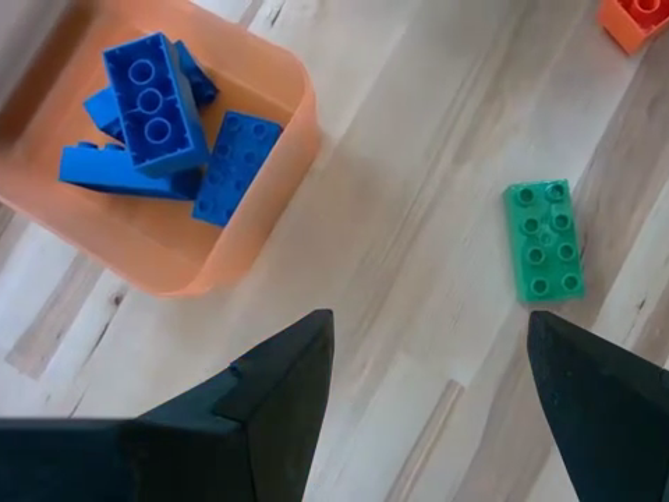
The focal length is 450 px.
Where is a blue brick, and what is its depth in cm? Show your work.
Pixel: (163, 133)
Edges: (136, 40), (174, 172)
Size in the image = sqrt((174 - 136)^2 + (172 - 40)^2) = 137 px
Real size ≈ 6.8 cm
Depth = focal length * real size / size in the image = 450 * 6.8 / 137 = 22.3 cm
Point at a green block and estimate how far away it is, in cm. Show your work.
Pixel: (538, 201)
Edges: (535, 183), (552, 300)
Size in the image = sqrt((552 - 535)^2 + (300 - 183)^2) = 118 px
Real size ≈ 6.2 cm
Depth = focal length * real size / size in the image = 450 * 6.2 / 118 = 23.6 cm
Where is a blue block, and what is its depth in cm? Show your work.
Pixel: (247, 134)
Edges: (218, 224), (255, 117)
Size in the image = sqrt((255 - 218)^2 + (224 - 117)^2) = 113 px
Real size ≈ 6.2 cm
Depth = focal length * real size / size in the image = 450 * 6.2 / 113 = 24.7 cm
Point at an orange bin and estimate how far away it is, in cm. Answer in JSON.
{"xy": [179, 255], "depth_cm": 26.6}
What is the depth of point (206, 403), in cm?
6.2
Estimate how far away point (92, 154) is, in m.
0.241
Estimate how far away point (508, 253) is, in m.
0.258
